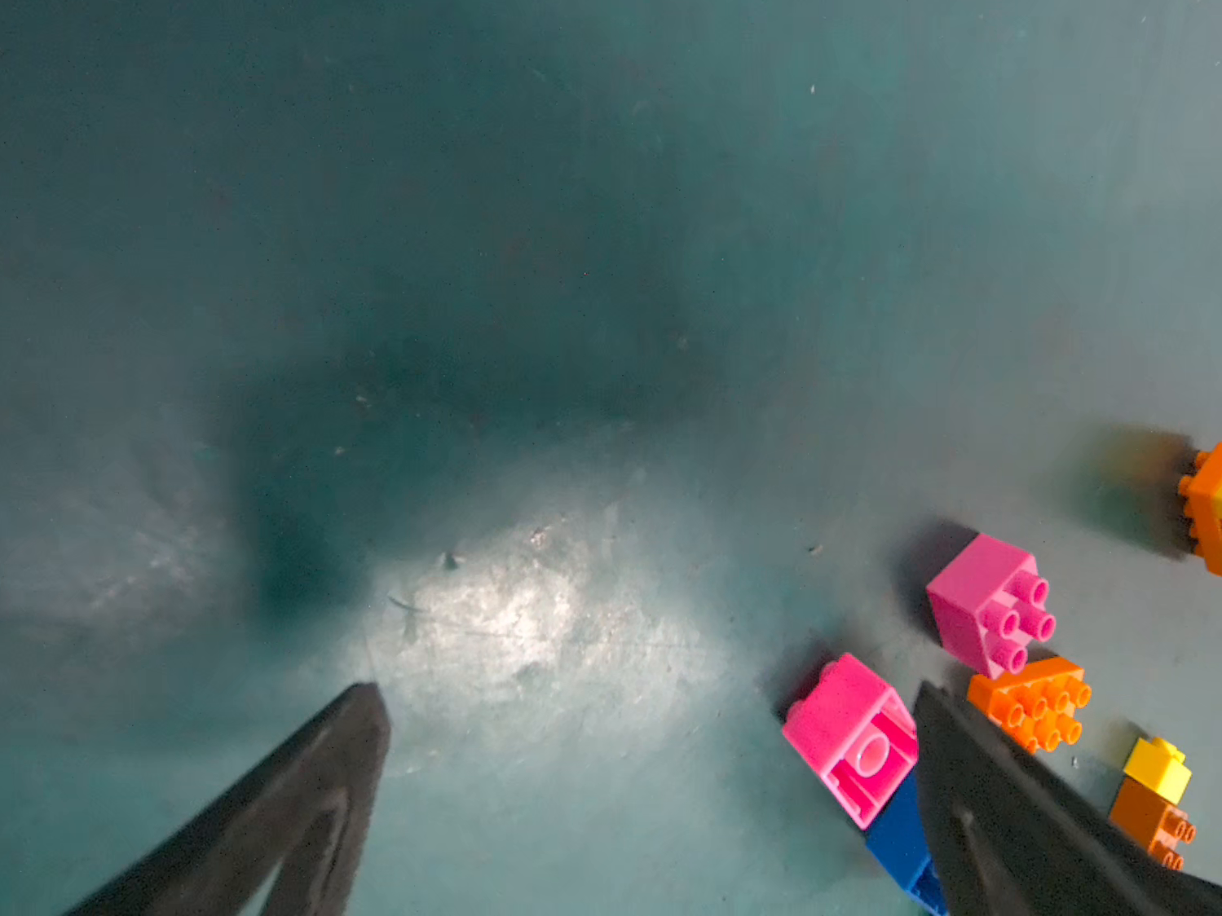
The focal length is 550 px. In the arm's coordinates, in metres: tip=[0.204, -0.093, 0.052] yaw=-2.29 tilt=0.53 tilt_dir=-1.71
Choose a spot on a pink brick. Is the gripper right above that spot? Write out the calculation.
Pink brick: at (850, 730)
Spot straight below the gripper: (579, 606)
Offset right in the picture ≈ 0.070 m
Offset up in the picture ≈ -0.042 m
Picture right, in the arm's axes = (cos(yaw), sin(yaw)) = (cos(-2.29), sin(-2.29)) = (-0.659, -0.752)
Picture up, in the arm's axes = (-sin(yaw), cos(yaw)) = (0.752, -0.659)
Move = offset right × picture right + offset up × picture up = 0.070 × (-0.659, -0.752) + (-0.042) × (0.752, -0.659) = (-0.078, -0.025) m
Target = tip + move = (0.204, -0.093) + (-0.078, -0.025) = (0.126, -0.118) m
Distance to move = √((-0.078)² + (-0.025)²) = 0.082 m
Lined up (within 0.02 m)? 0.082 ≥ 0.02, so no
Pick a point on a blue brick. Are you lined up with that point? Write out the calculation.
Blue brick: at (899, 846)
Spot straight below the gripper: (579, 606)
Offset right in the picture ≈ 0.089 m
Offset up in the picture ≈ -0.082 m
Picture right, in the arm's axes = (cos(yaw), sin(yaw)) = (cos(-2.29), sin(-2.29)) = (-0.659, -0.752)
Picture up, in the arm's axes = (-sin(yaw), cos(yaw)) = (0.752, -0.659)
Move = offset right × picture right + offset up × picture up = 0.089 × (-0.659, -0.752) + (-0.082) × (0.752, -0.659) = (-0.120, -0.013) m
Target = tip + move = (0.204, -0.093) + (-0.120, -0.013) = (0.084, -0.106) m
Distance to move = √((-0.120)² + (-0.013)²) = 0.121 m
Lined up (within 0.02 m)? 0.121 ≥ 0.02, so no
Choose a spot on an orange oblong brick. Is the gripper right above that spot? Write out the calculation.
Orange oblong brick: at (1030, 703)
Spot straight below the gripper: (579, 606)
Offset right in the picture ≈ 0.174 m
Offset up in the picture ≈ -0.075 m
Picture right, in the arm's axes = (cos(yaw), sin(yaw)) = (cos(-2.29), sin(-2.29)) = (-0.659, -0.752)
Picture up, in the arm's axes = (-sin(yaw), cos(yaw)) = (0.752, -0.659)
Move = offset right × picture right + offset up × picture up = 0.174 × (-0.659, -0.752) + (-0.075) × (0.752, -0.659) = (-0.171, -0.081) m
Target = tip + move = (0.204, -0.093) + (-0.171, -0.081) = (0.033, -0.174) m
Distance to move = √((-0.171)² + (-0.081)²) = 0.189 m
Lined up (within 0.02 m)? 0.189 ≥ 0.02, so no
